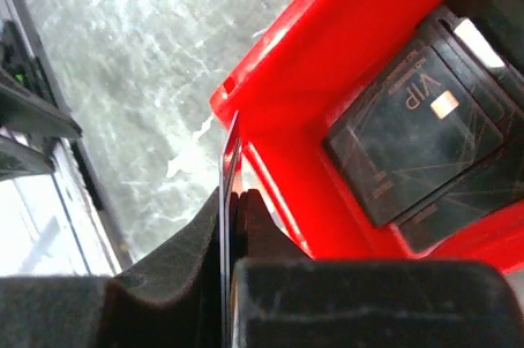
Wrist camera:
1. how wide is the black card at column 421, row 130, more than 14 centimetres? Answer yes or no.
no
